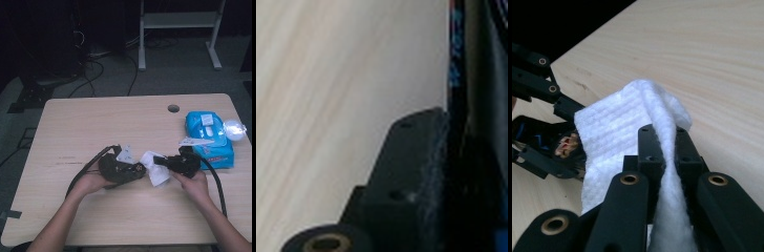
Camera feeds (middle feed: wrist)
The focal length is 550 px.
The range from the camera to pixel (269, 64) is 18.1 centimeters.
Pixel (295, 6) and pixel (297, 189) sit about 6.1 centimeters from each other.
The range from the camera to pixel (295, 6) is 18.5 centimeters.
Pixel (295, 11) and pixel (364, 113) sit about 4.4 centimeters from each other.
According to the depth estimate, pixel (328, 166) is 16.3 centimeters from the camera.
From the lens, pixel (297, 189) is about 16.4 centimeters away.
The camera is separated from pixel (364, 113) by 16.5 centimeters.
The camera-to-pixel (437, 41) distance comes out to 16.5 centimeters.
